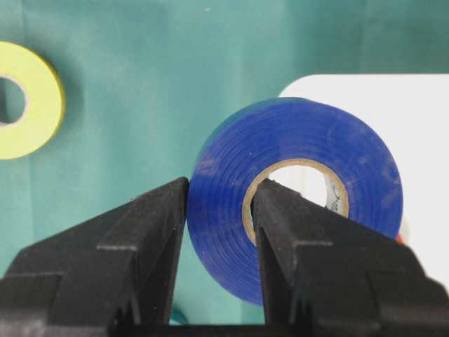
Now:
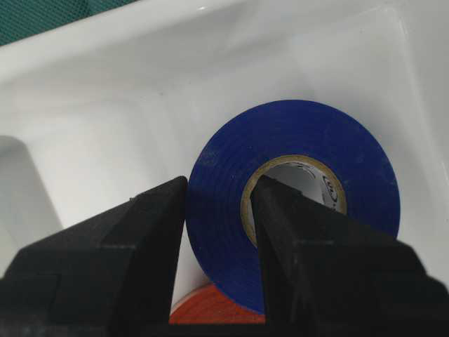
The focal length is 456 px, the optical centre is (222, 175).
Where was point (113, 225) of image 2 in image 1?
on the gripper
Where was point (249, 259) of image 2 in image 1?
moved
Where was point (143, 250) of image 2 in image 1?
on the gripper
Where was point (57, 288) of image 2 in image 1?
on the gripper
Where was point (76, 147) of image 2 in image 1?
hidden
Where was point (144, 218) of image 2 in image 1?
on the gripper
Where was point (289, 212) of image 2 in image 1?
on the gripper
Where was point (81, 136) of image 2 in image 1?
hidden
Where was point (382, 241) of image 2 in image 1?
on the gripper
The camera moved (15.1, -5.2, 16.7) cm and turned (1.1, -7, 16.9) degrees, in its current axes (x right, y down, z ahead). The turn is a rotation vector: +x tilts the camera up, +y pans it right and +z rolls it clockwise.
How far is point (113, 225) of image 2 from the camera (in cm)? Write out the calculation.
In image 1: it moves with the camera, so can't triangulate
Depth ≈ 10.4 cm
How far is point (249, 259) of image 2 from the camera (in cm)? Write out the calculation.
In image 1: it moved, so can't triangulate
Depth ≈ 14.2 cm
